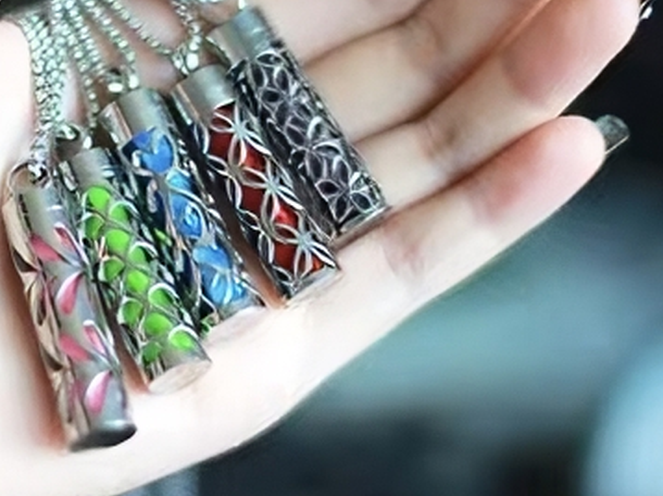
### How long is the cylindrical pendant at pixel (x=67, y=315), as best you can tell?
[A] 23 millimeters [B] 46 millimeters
[B] 46 millimeters

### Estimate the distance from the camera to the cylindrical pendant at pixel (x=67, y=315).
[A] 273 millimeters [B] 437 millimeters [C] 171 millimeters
[B] 437 millimeters

